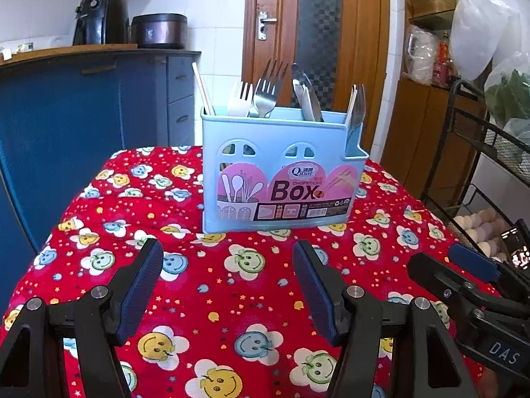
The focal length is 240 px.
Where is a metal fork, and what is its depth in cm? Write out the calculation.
Location: (268, 86)
Opposite edges: (256, 86), (279, 93)
Size in the image = √((279 - 256)² + (93 - 86)²) = 24 px
Real size ≈ 2.7 cm
Depth = focal length × real size / size in the image = 240 × 2.7 / 24 = 27.0 cm
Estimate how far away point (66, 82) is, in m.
0.473
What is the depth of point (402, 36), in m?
0.948
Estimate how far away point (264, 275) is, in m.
0.218
